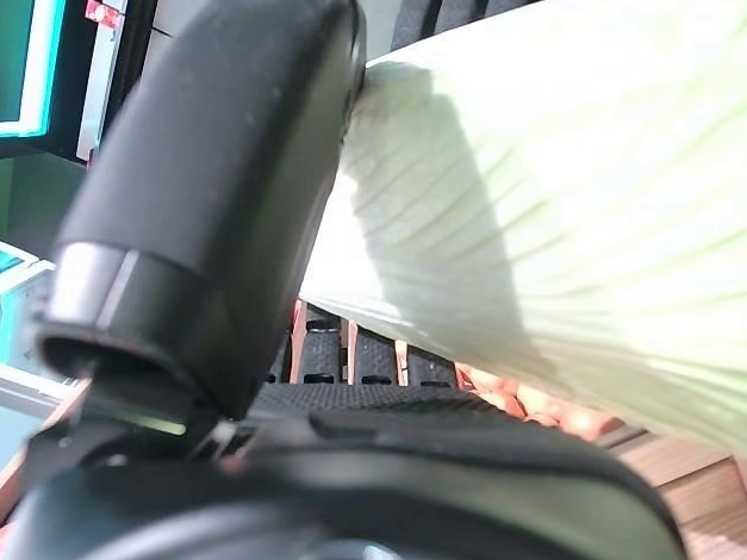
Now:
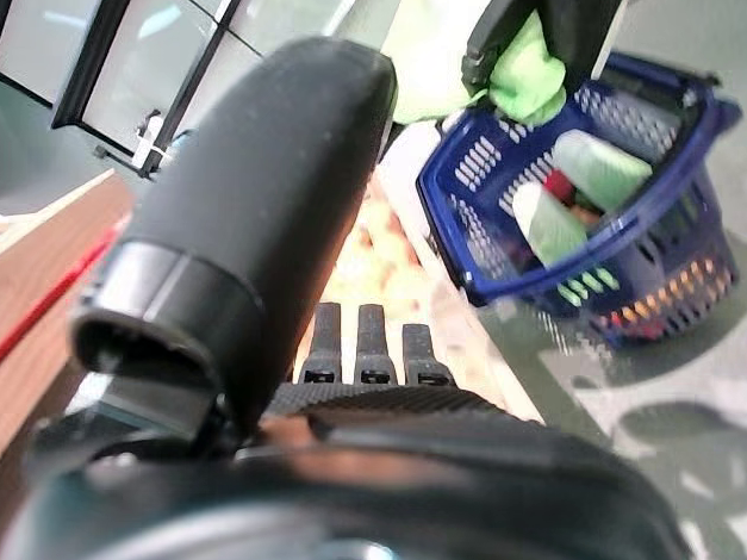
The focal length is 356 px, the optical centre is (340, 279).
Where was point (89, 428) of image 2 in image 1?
on the gripper
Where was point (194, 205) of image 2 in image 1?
moved
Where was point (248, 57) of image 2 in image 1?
hidden
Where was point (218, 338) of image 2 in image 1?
on the gripper
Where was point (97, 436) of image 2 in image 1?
on the gripper
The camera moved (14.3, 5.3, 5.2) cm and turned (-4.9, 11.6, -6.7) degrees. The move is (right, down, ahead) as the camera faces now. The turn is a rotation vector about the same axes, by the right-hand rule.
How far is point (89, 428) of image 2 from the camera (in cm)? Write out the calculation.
In image 1: it moves with the camera, so can't triangulate
Depth ≈ 5.0 cm
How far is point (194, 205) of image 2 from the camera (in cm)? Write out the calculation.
In image 1: it moved, so can't triangulate
Depth ≈ 5.6 cm
